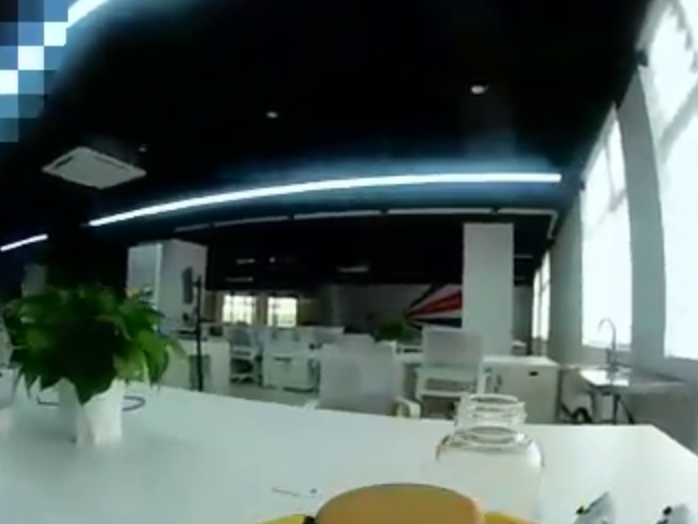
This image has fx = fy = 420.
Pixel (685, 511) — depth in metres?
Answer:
approximately 0.3 meters
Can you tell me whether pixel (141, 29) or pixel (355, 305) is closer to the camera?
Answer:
pixel (141, 29)
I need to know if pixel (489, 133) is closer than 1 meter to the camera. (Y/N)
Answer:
N
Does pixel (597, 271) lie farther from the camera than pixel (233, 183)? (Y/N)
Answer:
N
